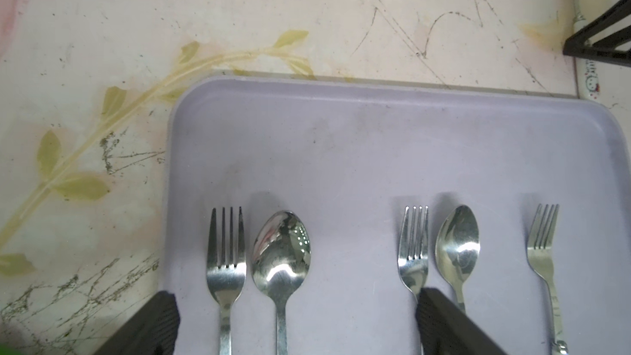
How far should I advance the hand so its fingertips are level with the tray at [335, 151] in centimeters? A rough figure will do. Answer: Estimated 12 centimeters.
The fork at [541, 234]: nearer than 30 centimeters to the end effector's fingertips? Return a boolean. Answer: True
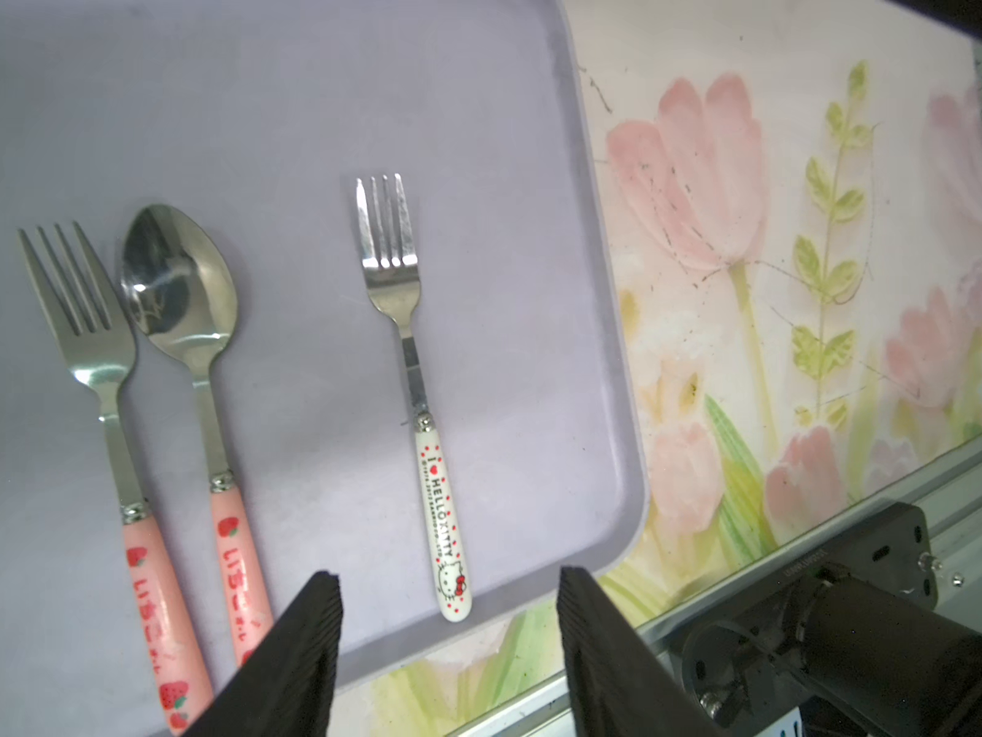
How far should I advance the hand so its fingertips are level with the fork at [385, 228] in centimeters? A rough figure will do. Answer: Estimated 12 centimeters.
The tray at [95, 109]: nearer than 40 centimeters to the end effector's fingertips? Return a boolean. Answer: True
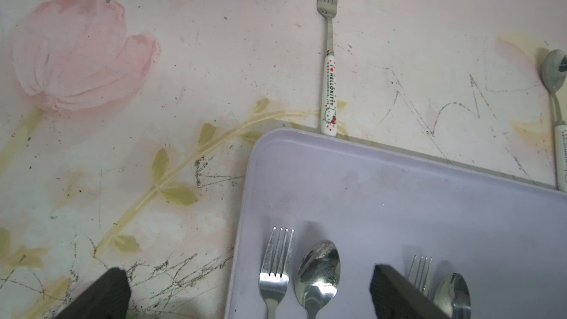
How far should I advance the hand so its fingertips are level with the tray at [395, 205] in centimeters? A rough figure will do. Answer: Estimated 13 centimeters.
